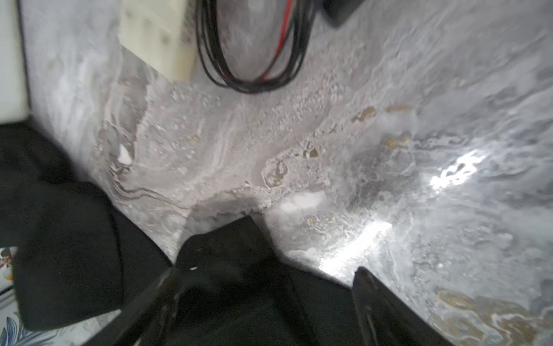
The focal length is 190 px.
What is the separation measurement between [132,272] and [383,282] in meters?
0.270

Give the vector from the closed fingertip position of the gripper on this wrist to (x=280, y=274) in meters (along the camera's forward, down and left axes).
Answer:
(0.057, 0.026, -0.010)

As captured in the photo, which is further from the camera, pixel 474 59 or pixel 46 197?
pixel 46 197

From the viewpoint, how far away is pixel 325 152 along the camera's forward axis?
4.63 inches

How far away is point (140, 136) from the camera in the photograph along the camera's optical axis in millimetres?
177

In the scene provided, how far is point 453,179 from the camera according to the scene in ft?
0.319

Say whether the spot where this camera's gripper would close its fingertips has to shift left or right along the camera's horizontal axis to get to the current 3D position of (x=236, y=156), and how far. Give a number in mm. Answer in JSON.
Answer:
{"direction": "left", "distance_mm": 24}

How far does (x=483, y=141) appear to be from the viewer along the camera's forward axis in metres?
0.089

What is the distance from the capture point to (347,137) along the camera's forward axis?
11.0 cm

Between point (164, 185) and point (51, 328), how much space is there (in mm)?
209

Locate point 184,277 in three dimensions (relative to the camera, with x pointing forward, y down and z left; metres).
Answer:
(0.140, 0.073, 0.061)

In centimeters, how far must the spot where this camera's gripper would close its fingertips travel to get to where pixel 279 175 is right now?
6.1

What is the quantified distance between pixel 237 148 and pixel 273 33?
0.070 metres

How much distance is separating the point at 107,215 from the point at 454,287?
0.317 meters

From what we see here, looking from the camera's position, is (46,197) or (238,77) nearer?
(238,77)

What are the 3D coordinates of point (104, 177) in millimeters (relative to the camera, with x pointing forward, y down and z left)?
(222, 9, 187)

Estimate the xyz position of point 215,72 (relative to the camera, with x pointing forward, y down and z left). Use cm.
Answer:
(13.0, -6.0, 3.5)

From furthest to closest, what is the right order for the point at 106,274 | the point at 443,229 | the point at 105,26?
the point at 106,274 > the point at 105,26 > the point at 443,229

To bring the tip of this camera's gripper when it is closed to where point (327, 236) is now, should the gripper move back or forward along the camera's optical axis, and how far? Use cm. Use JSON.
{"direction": "forward", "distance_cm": 3.9}

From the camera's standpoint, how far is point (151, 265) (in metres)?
0.229

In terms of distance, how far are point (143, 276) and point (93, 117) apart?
177mm

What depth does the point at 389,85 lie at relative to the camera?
9.6cm

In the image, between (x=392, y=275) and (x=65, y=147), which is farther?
(x=65, y=147)

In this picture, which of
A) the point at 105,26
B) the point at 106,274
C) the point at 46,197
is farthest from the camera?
the point at 106,274

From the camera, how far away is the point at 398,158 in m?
0.104

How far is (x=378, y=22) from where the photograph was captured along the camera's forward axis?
0.297 feet

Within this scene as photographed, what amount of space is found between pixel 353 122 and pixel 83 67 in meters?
0.237
